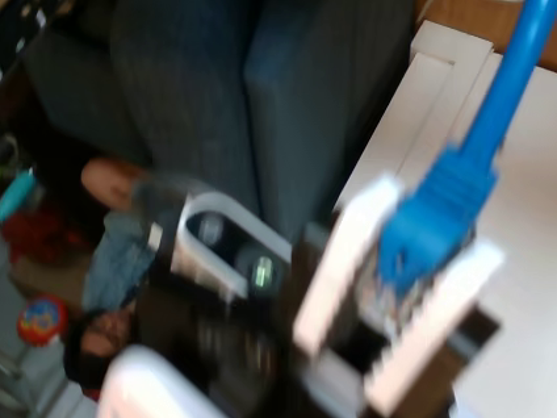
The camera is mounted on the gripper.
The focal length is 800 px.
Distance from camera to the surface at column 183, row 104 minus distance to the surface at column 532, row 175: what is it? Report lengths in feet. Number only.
-2.4
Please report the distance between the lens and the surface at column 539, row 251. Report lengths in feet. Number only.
5.8
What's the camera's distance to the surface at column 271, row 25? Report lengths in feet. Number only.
4.0
